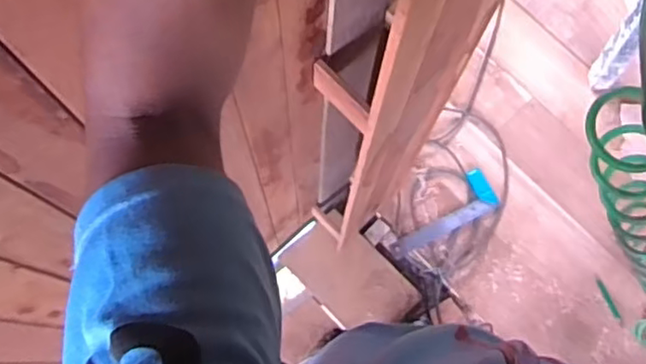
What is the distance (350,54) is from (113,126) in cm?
50.5

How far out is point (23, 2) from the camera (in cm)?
35.5

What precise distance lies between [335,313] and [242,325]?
3.840 feet

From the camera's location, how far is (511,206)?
1541 millimetres

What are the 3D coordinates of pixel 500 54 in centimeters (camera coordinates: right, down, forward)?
(46.9, -33.8, 168.7)

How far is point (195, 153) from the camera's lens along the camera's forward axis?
33.5 cm

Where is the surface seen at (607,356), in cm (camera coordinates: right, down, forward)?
(62.9, 38.6, 140.7)

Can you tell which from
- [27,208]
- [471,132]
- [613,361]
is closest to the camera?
[27,208]

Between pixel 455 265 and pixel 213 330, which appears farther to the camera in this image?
pixel 455 265

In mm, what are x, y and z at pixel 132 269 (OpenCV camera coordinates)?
(-81, 37, 270)

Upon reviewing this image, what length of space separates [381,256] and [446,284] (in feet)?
0.53

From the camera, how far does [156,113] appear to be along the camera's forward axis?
12.30 inches

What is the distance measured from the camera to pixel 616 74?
1555mm

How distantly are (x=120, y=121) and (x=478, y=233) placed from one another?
4.293 feet

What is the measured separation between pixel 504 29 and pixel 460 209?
21.02 inches

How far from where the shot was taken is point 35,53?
395 mm

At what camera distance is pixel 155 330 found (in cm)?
24.7

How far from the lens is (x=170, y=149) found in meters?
0.32

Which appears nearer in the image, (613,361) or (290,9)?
(290,9)

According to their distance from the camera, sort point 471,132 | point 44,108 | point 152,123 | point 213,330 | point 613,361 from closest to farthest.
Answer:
point 213,330
point 152,123
point 44,108
point 613,361
point 471,132

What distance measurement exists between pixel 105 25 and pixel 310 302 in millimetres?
1167

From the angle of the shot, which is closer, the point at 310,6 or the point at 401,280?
the point at 310,6

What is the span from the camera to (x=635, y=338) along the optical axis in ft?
4.62
